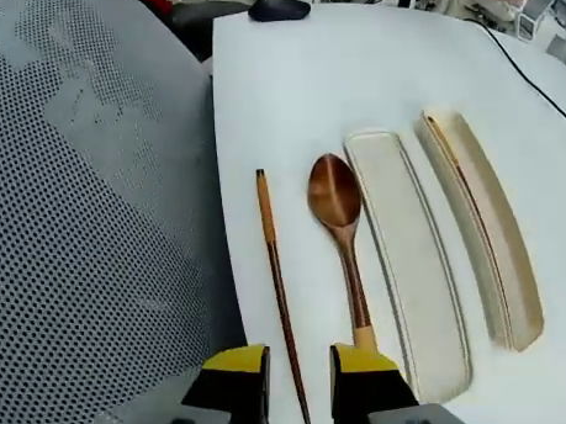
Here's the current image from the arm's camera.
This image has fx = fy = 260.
(1) Estimate the distance that separates the loose chopstick at pixel (276, 275) and the point at (474, 159).
(A) 13.3 cm
(B) 35.4 cm
(C) 21.7 cm
(D) 57.6 cm
Solution: C
(2) how far the point at (475, 120) from the white table at pixel (294, 78)
(A) 22.4 cm
(B) 15.3 cm
(C) 10.4 cm
Solution: A
(3) Pick the farther one: the wooden spoon at pixel (340, 220) or the black mouse at pixel (279, 9).
(A) the wooden spoon
(B) the black mouse
Solution: B
(4) Which has the larger depth value, the white table at pixel (294, 78) or the deeper case at pixel (491, 232)?
(A) the white table
(B) the deeper case
Solution: A
